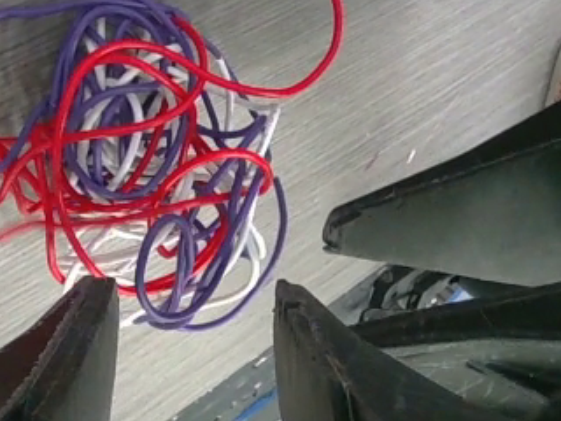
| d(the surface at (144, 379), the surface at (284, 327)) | 8 inches. |
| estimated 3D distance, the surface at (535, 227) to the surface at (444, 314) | 2 inches. |
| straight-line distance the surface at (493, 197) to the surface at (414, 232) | 1 inch. |
